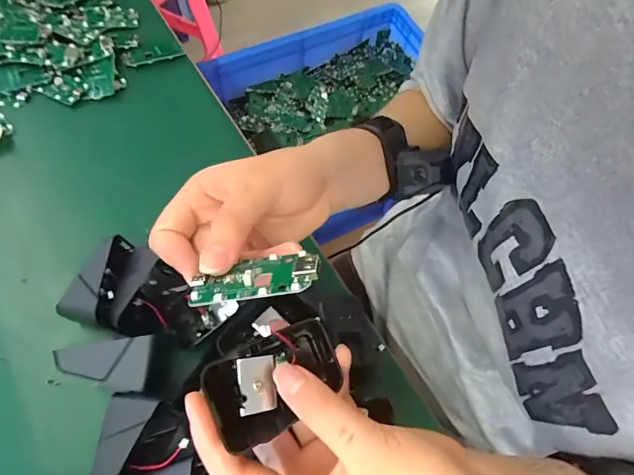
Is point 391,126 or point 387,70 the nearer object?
point 391,126

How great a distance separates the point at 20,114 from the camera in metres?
0.398

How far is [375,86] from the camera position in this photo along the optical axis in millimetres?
865

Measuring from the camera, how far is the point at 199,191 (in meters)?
0.244

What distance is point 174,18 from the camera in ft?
3.998

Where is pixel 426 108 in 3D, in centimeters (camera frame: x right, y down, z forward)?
(10.7, -12.6, 40.4)

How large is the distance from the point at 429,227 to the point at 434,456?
0.864ft

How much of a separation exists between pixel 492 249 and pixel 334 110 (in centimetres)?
64.3

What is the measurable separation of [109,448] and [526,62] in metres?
0.332

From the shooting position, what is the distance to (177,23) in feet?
4.125

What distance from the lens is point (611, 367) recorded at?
0.650 ft

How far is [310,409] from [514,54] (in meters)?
0.222

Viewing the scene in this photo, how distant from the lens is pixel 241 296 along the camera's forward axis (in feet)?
0.636

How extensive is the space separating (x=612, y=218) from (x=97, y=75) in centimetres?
45.6

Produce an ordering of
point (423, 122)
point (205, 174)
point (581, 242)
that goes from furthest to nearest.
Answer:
point (423, 122) > point (205, 174) > point (581, 242)

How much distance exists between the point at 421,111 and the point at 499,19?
0.509 feet

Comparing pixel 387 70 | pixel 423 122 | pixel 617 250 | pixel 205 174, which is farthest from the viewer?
pixel 387 70

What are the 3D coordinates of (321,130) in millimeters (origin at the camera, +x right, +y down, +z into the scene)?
(9, -216, 840)

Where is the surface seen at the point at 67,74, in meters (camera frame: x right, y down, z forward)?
(-0.251, -0.165, 0.419)

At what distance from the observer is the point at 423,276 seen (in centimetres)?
37.5

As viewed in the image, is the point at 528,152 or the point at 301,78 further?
the point at 301,78

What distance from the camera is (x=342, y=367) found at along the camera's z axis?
0.224 m

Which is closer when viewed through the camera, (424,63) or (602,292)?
(602,292)
